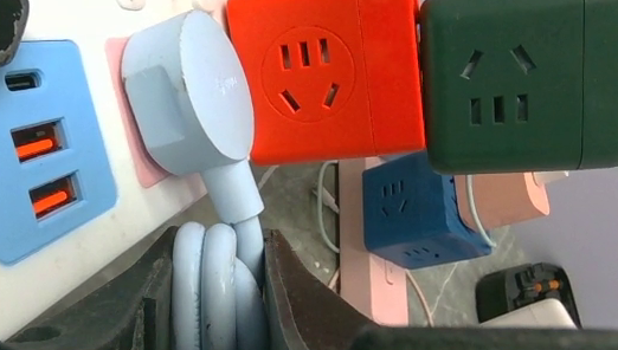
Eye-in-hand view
From the lens, the point at (468, 17) is about 16.7 cm away.
The camera is separated from the point at (5, 21) by 7.0 cm.
The camera is separated from the point at (63, 156) by 9.2 cm.
The point at (553, 21) appears at a camera distance of 16.1 cm.
Looking through the camera, the point at (300, 238) is about 34.6 cm away.
The point at (270, 290) lies at roughly 9.8 cm from the camera.
From the lens, the point at (65, 246) is about 9.1 cm away.
